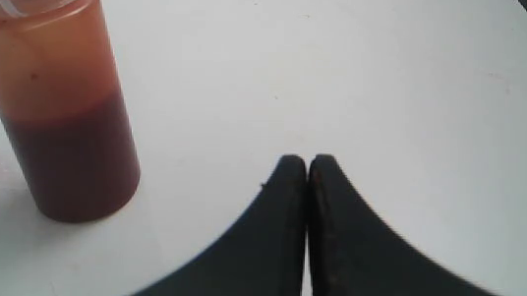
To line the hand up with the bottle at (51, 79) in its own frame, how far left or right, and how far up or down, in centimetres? The sideways and vertical offset from the gripper's axis to the bottle at (51, 79) is 13.7 cm to the left and 2.1 cm down.
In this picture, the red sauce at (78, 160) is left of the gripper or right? Left, judging by the image.
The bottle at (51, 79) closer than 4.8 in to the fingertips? No.
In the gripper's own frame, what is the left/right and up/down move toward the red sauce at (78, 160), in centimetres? Shift 14.2 cm to the left and 8.4 cm down.
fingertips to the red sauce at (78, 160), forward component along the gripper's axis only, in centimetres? The red sauce at (78, 160): 17.6 cm.
